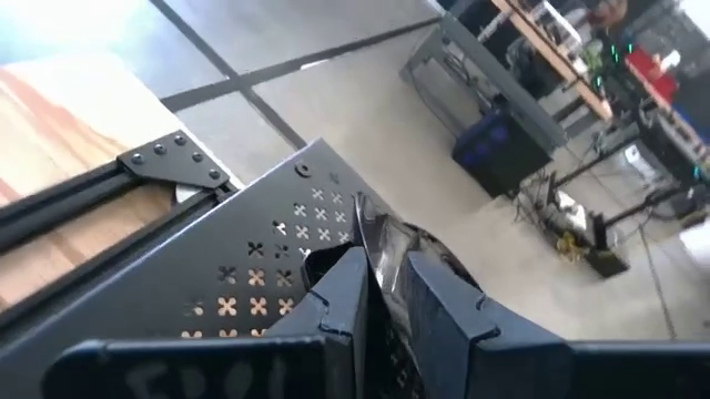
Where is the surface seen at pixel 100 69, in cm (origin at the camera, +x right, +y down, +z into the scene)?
(-23.3, -12.1, 32.1)

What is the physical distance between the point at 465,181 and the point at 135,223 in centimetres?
238.4

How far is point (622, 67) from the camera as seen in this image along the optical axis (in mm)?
2475

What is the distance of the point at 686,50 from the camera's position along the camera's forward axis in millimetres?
3056

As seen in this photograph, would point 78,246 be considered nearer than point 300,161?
No

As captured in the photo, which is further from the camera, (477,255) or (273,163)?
(477,255)

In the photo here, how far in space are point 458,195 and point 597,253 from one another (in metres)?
1.46

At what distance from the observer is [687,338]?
3.17 m

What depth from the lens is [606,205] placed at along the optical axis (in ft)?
11.51

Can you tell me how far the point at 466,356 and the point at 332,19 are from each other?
2.91 metres

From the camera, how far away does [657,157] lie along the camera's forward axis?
8.503 feet

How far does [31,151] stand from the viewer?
0.25 m

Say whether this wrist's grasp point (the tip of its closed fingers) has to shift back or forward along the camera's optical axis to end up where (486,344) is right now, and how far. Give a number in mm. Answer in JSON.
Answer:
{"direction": "back", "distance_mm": 52}

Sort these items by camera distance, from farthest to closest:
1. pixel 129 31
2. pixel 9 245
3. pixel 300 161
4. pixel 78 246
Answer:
pixel 129 31 → pixel 78 246 → pixel 9 245 → pixel 300 161

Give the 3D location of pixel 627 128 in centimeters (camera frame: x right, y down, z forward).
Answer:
(210.8, -58.7, 278.3)

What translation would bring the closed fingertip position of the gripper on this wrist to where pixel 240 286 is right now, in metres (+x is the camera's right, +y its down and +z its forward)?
(-0.053, 0.011, 0.020)

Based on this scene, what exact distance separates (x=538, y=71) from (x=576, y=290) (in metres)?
1.58

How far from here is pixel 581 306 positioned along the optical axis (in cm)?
249.3

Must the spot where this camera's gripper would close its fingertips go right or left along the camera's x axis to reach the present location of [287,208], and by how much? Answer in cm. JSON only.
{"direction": "left", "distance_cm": 4.2}

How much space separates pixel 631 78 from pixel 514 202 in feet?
3.84

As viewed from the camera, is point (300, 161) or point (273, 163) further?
point (273, 163)

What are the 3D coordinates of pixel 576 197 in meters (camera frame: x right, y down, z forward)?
(1.918, -0.045, 3.137)

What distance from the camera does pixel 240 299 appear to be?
0.418 feet

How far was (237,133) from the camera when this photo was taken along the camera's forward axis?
4.976 ft

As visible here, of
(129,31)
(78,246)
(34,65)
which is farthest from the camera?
(129,31)

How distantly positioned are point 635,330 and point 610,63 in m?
2.02

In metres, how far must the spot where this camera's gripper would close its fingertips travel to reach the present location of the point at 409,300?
0.01
